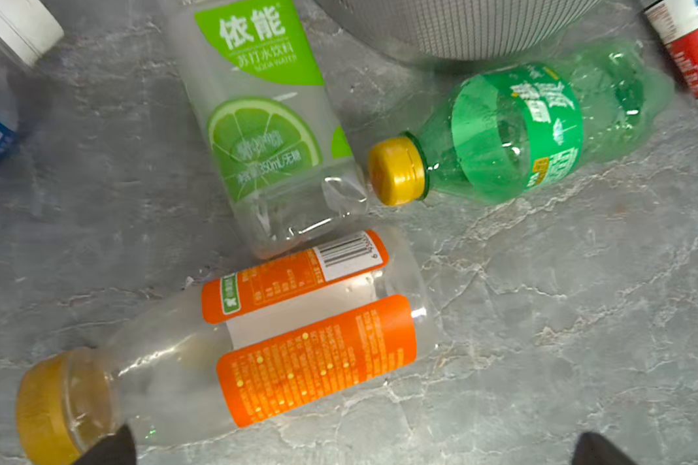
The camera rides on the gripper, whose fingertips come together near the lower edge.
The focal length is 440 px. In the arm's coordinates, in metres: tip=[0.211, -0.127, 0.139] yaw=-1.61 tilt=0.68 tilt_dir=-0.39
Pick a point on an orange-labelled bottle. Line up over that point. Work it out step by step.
Orange-labelled bottle: at (248, 343)
Going straight down, the gripper lands at: (287, 390)
Offset right in the picture ~ -0.015 m
Offset up in the picture ~ 0.016 m
Picture right, in the arm's axes = (cos(yaw), sin(yaw)) = (cos(-1.61), sin(-1.61)) = (-0.039, -0.999)
Picture up, in the arm's axes = (-sin(yaw), cos(yaw)) = (0.999, -0.039)
Move = offset right * picture right + offset up * picture up = -0.015 * (-0.039, -0.999) + 0.016 * (0.999, -0.039) = (0.017, 0.014) m
Target = tip + move = (0.211, -0.127) + (0.017, 0.014) = (0.228, -0.113) m
Distance to move = sqrt(0.017**2 + 0.014**2) = 0.022 m
Already lined up (within 0.02 m)? 0.022 >= 0.02, so no
